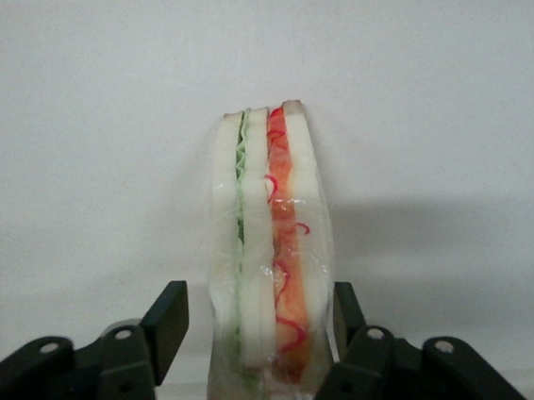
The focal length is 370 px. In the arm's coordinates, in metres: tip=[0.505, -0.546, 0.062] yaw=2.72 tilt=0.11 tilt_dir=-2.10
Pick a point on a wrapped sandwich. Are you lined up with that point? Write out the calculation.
Wrapped sandwich: pixel (268, 249)
Spot straight below the gripper: (262, 295)
Error right in the image ≈ 0.003 m
Error up in the image ≈ 0.024 m
Image right, in the arm's axes = (cos(yaw), sin(yaw)) = (cos(2.72), sin(2.72)) = (-0.912, 0.409)
Image up, in the arm's axes = (-sin(yaw), cos(yaw)) = (-0.409, -0.912)
Move = error right × image right + error up × image up = 0.003 × (-0.912, 0.409) + 0.024 × (-0.409, -0.912) = (-0.013, -0.021) m
Target = tip + move = (0.505, -0.546) + (-0.013, -0.021) = (0.492, -0.567) m
Length of the move = √((-0.013)² + (-0.021)²) = 0.025 m
Lined up (within 0.02 m)? 0.025 ≥ 0.02, so no
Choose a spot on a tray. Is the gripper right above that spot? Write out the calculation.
Tray: pixel (457, 90)
Spot straight below the gripper: (262, 295)
Error right in the image ≈ 0.113 m
Error up in the image ≈ 0.100 m
Image right, in the arm's axes = (cos(yaw), sin(yaw)) = (cos(2.72), sin(2.72)) = (-0.912, 0.409)
Image up, in the arm's axes = (-sin(yaw), cos(yaw)) = (-0.409, -0.912)
Move = error right × image right + error up × image up = 0.113 × (-0.912, 0.409) + 0.100 × (-0.409, -0.912) = (-0.144, -0.045) m
Target = tip + move = (0.505, -0.546) + (-0.144, -0.045) = (0.361, -0.591) m
Length of the move = √((-0.144)² + (-0.045)²) = 0.151 m
Lined up (within 0.02 m)? 0.151 ≥ 0.02, so no
